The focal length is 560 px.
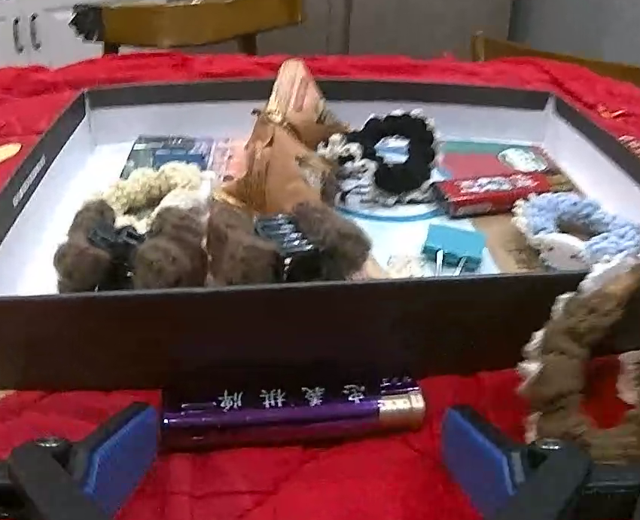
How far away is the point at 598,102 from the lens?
48.2 centimetres

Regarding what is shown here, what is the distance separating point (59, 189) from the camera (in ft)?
0.891

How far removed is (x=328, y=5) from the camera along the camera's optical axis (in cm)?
131.3

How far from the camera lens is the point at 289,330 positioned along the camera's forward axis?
0.553 ft

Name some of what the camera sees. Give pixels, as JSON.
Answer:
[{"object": "brown crocheted scrunchie", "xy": [596, 366]}]

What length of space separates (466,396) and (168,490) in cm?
10.1

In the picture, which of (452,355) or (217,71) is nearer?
(452,355)

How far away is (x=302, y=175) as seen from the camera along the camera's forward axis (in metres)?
0.245

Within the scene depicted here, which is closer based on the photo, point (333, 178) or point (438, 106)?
point (333, 178)

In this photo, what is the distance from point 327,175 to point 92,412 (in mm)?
148

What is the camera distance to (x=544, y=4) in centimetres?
135.0

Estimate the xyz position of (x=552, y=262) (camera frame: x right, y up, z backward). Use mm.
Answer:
(102, 0, -232)

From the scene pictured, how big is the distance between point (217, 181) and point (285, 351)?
0.147 meters

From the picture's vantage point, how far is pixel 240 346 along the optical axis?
0.557 ft

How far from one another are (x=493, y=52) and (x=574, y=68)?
16.0 centimetres

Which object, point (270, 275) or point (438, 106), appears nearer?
point (270, 275)

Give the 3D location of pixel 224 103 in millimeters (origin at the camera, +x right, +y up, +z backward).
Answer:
(-59, 98, -340)

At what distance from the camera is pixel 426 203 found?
28.4 centimetres
